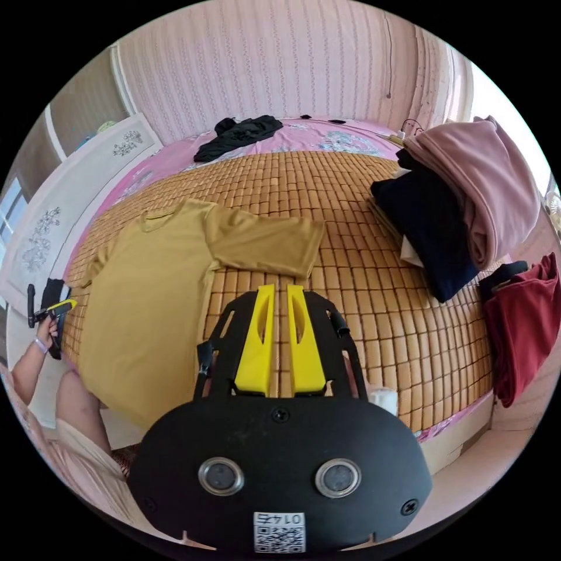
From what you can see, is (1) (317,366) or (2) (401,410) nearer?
(1) (317,366)

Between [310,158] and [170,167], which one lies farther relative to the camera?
[170,167]

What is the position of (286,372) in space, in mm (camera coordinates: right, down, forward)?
(8, 118, 207)

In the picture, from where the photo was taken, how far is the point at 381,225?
1.025 feet

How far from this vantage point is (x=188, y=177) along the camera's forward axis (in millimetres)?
530

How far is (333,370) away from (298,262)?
0.767ft

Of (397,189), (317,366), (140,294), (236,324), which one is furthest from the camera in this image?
(140,294)

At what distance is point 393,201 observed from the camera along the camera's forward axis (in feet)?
0.771

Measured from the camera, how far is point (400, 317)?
0.222 meters

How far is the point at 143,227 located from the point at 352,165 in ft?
2.425

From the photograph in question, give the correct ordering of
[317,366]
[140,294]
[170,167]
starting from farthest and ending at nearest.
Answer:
1. [170,167]
2. [140,294]
3. [317,366]

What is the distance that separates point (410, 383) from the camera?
0.175 meters

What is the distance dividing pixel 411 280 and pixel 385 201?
0.158 meters

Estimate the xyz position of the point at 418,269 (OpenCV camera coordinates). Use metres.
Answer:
(0.270, -0.033, 0.254)

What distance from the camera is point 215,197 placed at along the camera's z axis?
1.358 feet

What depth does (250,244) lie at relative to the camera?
1.043ft

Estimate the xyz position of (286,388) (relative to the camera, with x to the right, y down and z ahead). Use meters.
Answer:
(0.007, 0.138, 0.197)

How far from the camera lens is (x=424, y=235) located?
0.202 meters

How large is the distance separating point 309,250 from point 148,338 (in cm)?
35.1

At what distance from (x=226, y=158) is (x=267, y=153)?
0.615 feet

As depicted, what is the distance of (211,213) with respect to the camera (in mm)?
381

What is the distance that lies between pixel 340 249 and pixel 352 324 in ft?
0.453
